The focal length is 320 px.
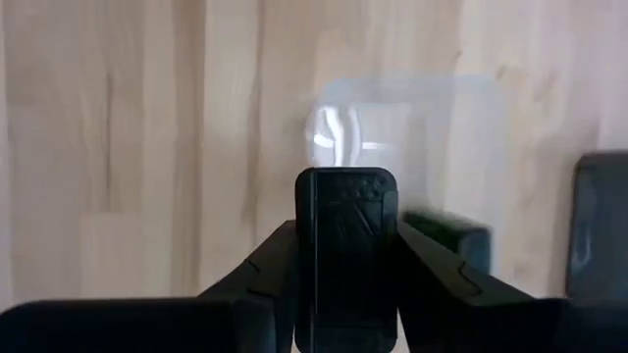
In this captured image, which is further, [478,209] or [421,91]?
[478,209]

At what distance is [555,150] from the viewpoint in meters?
0.347

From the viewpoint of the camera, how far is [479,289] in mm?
60

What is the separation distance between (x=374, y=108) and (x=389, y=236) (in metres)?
0.225

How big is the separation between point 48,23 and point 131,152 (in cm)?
11.0

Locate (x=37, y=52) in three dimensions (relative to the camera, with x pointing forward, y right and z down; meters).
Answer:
(0.236, -0.209, -0.094)

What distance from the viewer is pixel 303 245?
0.292ft

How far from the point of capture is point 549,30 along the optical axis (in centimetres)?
33.0

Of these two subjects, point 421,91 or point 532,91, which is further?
point 532,91

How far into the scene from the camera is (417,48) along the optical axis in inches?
11.83

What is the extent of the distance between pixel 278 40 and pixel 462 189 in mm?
232

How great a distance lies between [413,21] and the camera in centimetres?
29.7

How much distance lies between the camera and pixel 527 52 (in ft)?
1.073

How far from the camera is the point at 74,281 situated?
257 millimetres

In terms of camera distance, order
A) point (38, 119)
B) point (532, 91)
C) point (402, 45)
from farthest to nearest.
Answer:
point (532, 91) → point (402, 45) → point (38, 119)

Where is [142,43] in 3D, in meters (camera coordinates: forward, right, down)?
(0.250, -0.138, -0.107)

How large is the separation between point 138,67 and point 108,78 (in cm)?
2.5

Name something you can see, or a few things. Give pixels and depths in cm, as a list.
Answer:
- dark tin (345, 257): 9.1 cm
